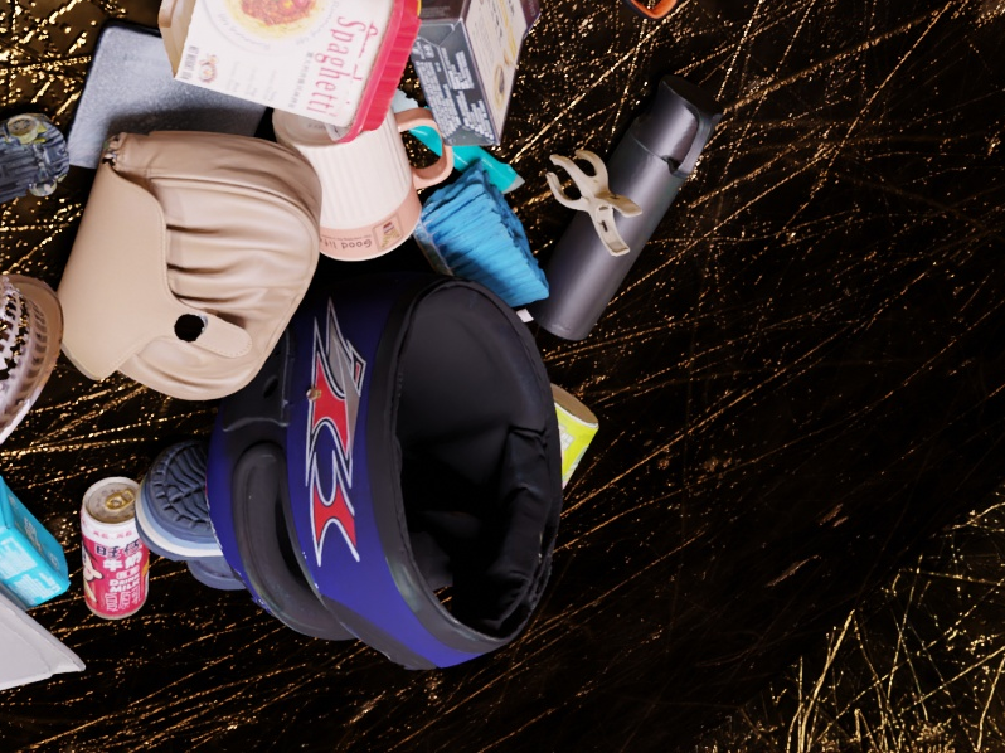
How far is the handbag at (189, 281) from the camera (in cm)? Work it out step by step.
Endpoints: (189, 131), (189, 400)
Real span ≈ 17.4 cm
Span in pixels = 400 − 131 = 269 px
Focal length ≈ 1160 px
Distance from the camera = focal length × real span ÷ span in pixels = 1160 × 17.4 ÷ 269 = 75.0 cm
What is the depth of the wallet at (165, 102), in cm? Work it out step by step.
Endpoints: (76, 109), (265, 109)
Real span ≈ 11.9 cm
Span in pixels = 265 − 76 = 189 px
Distance from the camera = focal length × real span ÷ span in pixels = 1160 × 11.9 ÷ 189 = 73.0 cm
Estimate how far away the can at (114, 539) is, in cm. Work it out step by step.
Endpoints: (111, 477), (119, 619)
Real span ≈ 12.0 cm
Span in pixels = √((119 − 111)² + (619 − 477)²) = 142 px
Distance from the camera = focal length × real span ÷ span in pixels = 1160 × 12.0 ÷ 142 = 98.0 cm
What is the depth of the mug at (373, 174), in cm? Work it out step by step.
Endpoints: (280, 143), (441, 144)
Real span ≈ 11.0 cm
Span in pixels = √((441 − 280)² + (144 − 143)²) = 161 px
Distance from the camera = focal length × real span ÷ span in pixels = 1160 × 11.0 ÷ 161 = 79.3 cm
